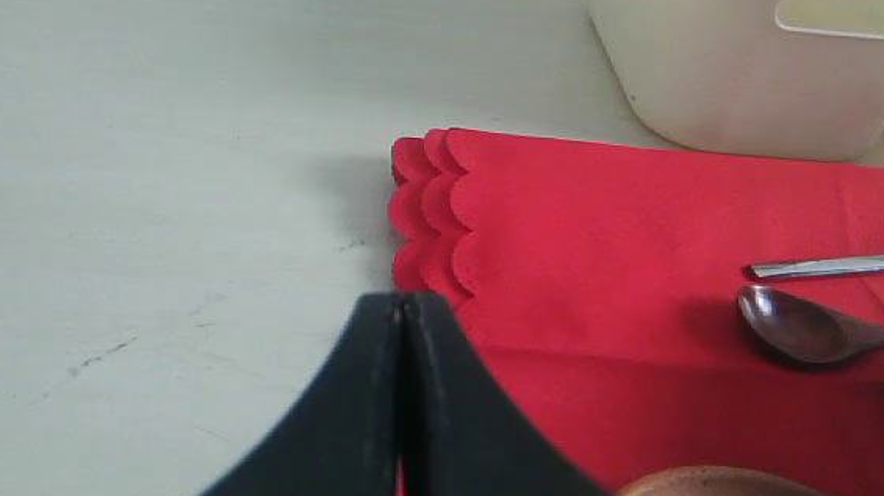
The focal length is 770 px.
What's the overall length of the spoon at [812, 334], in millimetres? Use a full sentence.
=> At its longest, the spoon at [812, 334] measures roughly 59 mm.
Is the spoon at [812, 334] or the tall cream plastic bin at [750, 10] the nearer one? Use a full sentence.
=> Looking at the spoon at [812, 334] and the tall cream plastic bin at [750, 10], what sits nearer the lens is the spoon.
